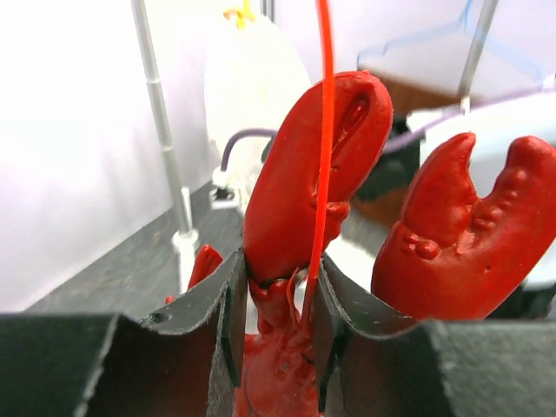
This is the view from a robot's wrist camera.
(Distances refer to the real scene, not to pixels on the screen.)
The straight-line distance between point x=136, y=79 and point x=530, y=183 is 726 mm.
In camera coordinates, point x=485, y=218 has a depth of 106 mm.
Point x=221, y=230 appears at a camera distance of 811 mm.
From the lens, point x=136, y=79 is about 675 mm away.
